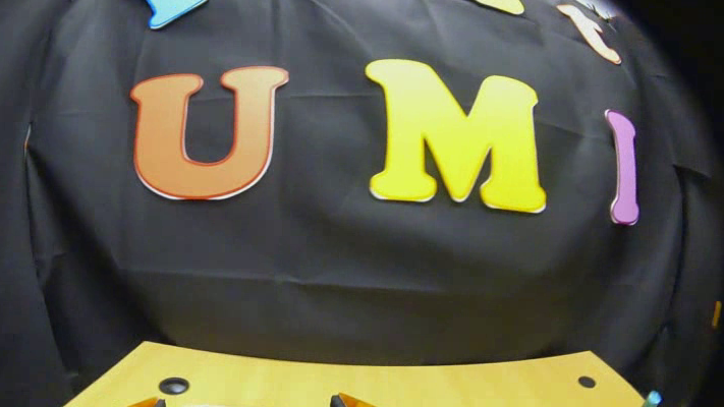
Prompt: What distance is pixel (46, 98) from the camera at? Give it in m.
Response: 0.438 m

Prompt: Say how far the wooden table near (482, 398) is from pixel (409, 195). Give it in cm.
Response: 42.0 cm

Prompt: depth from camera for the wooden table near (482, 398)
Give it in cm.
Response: 45.6 cm

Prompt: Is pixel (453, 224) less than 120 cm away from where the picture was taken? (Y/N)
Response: Y

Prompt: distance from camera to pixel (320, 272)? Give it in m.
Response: 0.537 m

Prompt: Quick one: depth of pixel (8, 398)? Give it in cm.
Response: 23.4 cm

